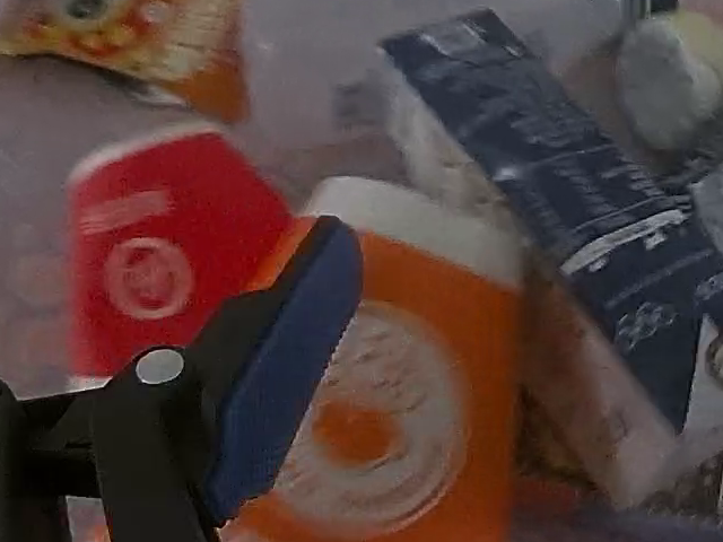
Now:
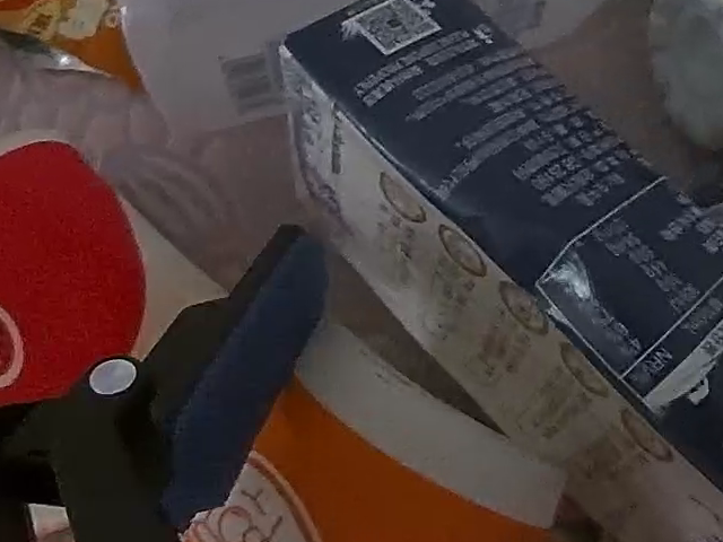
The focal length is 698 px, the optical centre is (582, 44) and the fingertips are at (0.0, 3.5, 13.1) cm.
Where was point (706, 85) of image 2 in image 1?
[665, 103]
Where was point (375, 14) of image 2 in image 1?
[443, 33]
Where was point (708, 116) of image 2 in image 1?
[669, 125]
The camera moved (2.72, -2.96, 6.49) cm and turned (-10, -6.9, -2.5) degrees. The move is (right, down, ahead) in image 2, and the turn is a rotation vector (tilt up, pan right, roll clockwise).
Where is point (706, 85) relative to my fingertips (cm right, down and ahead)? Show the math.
In image 1: (665, 103)
Lens distortion: small
Corrected for the turn = (665, 103) rotated by (10, 6.9, 2.5) degrees = (752, -14)
Parallax in y = -14 − 85 = -99 px
Pixels from centre = -14 − 44 = -58 px
Depth = (focal length × move down − pixels from centre × move ahead) ÷ parallax = (698 × (-2.96) − (-58) × 6.49) ÷ (-99) = (-2066.08 − (-376.42)) ÷ (-99) = -1689.66 ÷ (-99) = 17.1 cm
Right of the camera = (x − centre x) × depth ÷ focal length = (706 − 582) × 17.1 ÷ 698 = 3.0 cm
Down from the camera = (y − centre y) × depth ÷ focal length = (85 − 44) × 17.1 ÷ 698 = 1.0 cm
Offset = (right, down, depth) − fingertips = (3.0, 1.0, 17.1) − (0.0, 3.5, 13.1) = (3.0, -2.5, 4.0) cm
If I closed now, would that point be between the fingertips? no
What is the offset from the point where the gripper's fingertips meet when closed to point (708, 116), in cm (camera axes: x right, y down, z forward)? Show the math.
In image 1: (669, 125)
Lens distortion: small
Corrected for the turn = (669, 125) rotated by (10, 6.9, 2.5) degrees = (755, 9)
Parallax in y = 9 − 116 = -107 px
Pixels from centre = 9 − 44 = -35 px
Depth = (focal length × move down − pixels from centre × move ahead) ÷ parallax = (698 × (-2.96) − (-35) × 6.49) ÷ (-107) = (-2066.08 − (-227.15)) ÷ (-107) = -1838.93 ÷ (-107) = 17.2 cm
Right of the camera = (x − centre x) × depth ÷ focal length = (708 − 582) × 17.2 ÷ 698 = 3.1 cm
Down from the camera = (y − centre y) × depth ÷ focal length = (116 − 44) × 17.2 ÷ 698 = 1.8 cm
Offset = (right, down, depth) − fingertips = (3.1, 1.8, 17.2) − (0.0, 3.5, 13.1) = (3.1, -1.7, 4.1) cm
If I closed now, would that point be between the fingertips? no
